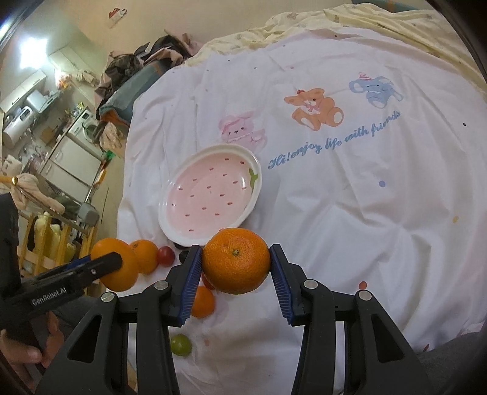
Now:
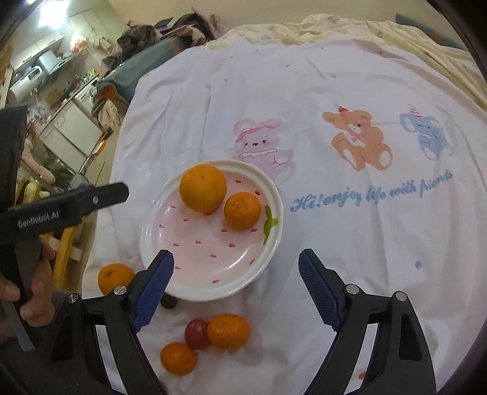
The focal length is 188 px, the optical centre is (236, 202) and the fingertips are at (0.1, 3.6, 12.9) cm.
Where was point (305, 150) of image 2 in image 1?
[273, 127]
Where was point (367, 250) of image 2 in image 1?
[332, 181]
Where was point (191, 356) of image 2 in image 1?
[210, 296]
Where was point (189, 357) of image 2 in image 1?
[208, 298]
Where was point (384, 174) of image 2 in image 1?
[338, 128]
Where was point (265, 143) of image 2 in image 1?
[244, 129]
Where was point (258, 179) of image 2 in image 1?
[241, 153]
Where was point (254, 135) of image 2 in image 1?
[234, 125]
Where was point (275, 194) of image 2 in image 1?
[254, 160]
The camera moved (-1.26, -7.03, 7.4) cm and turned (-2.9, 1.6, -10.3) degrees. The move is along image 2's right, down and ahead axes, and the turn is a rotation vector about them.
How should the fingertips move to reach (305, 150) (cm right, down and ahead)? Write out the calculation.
Same point in image 1: (273, 127)
Lens distortion: too large to triangulate
Depth by eye: about 25.0 cm
Right of the camera: about 9.8 cm
Down from the camera: about -7.4 cm
From the fingertips = (right, down, depth) - fingertips = (9.8, -7.4, 25.0) - (0.1, 3.6, 12.9) = (9.7, -11.0, 12.1) cm
Is that point where the fingertips would close? no
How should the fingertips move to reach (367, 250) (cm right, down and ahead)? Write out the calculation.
Same point in image 1: (332, 181)
Lens distortion: too large to triangulate
Depth by eye: about 16.5 cm
Right of the camera: about 14.4 cm
Down from the camera: about 5.3 cm
From the fingertips = (right, down, depth) - fingertips = (14.4, 5.3, 16.5) - (0.1, 3.6, 12.9) = (14.3, 1.7, 3.6) cm
Is that point where the fingertips would close? no
